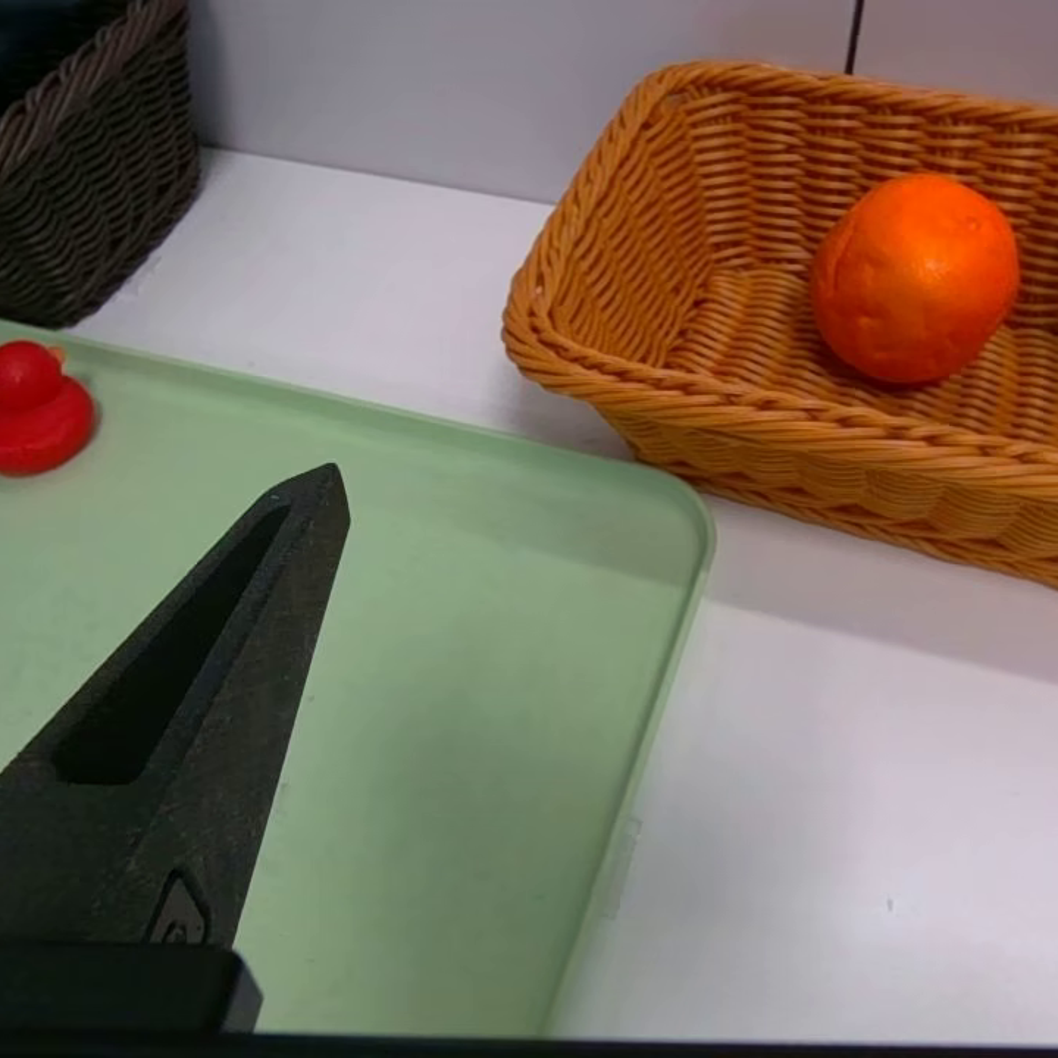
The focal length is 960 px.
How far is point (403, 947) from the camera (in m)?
0.27
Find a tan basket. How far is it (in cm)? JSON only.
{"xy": [656, 321], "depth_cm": 39.1}
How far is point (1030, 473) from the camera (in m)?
0.26
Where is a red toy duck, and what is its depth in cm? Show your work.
Position in the image: (28, 428)
Opposite edges: (12, 475), (55, 349)
Apparent span = √((55 − 12)² + (475 − 349)²) = 133 px
Real span ≈ 5.2 cm
Depth = focal length × real span ÷ apparent span = 960 × 5.2 ÷ 133 = 37.5 cm
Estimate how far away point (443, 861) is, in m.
0.28
